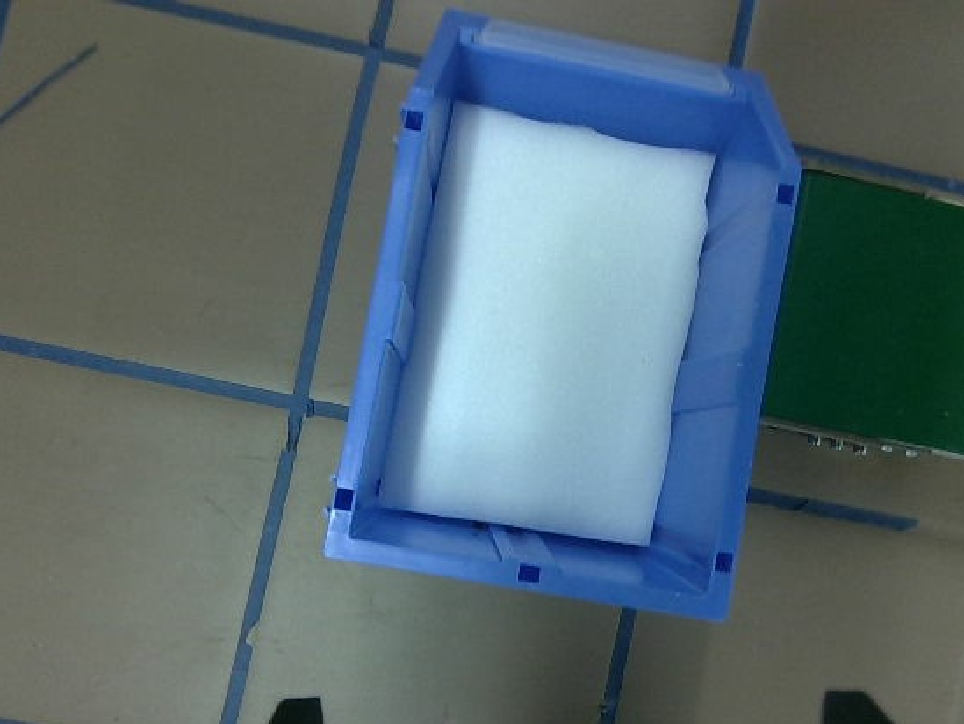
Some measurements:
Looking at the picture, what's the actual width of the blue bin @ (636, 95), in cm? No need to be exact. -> 20 centimeters
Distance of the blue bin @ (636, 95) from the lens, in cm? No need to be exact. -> 48 centimeters
